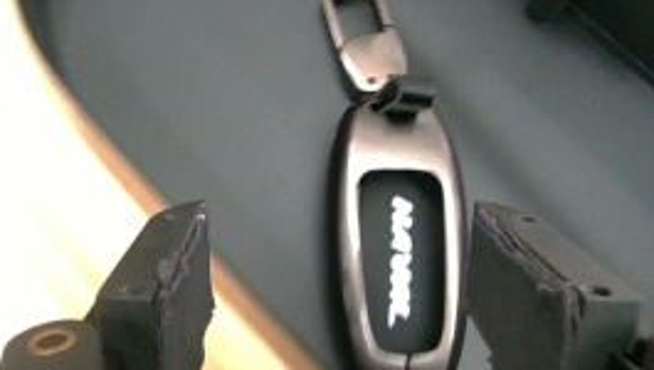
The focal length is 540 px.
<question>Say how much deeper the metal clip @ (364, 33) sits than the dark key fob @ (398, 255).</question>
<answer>33 mm.</answer>
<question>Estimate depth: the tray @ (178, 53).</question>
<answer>181 mm.</answer>
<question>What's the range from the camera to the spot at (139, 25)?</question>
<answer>182 mm.</answer>
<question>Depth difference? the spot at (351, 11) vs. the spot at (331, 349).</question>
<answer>32 mm.</answer>
